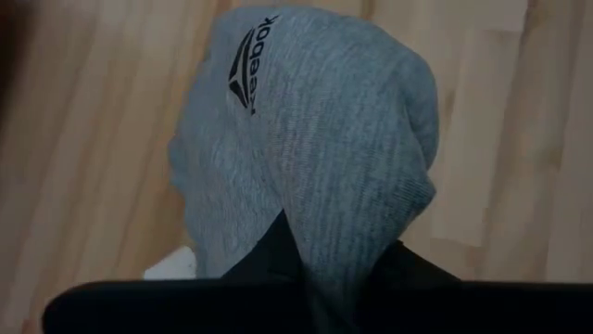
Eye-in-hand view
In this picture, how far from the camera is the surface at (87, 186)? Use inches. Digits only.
10.8
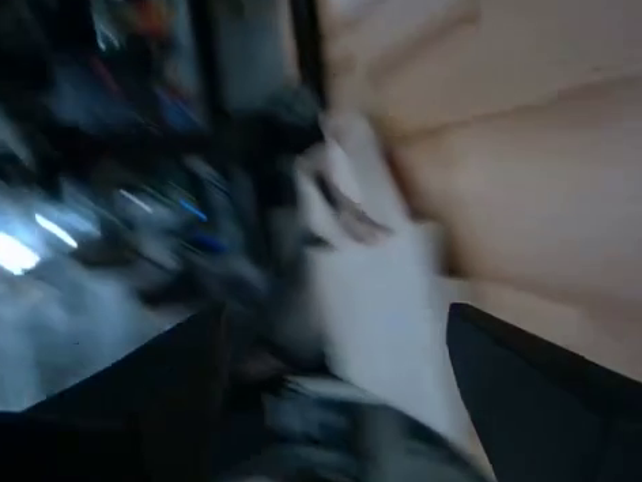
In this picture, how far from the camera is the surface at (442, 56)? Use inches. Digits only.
15.2
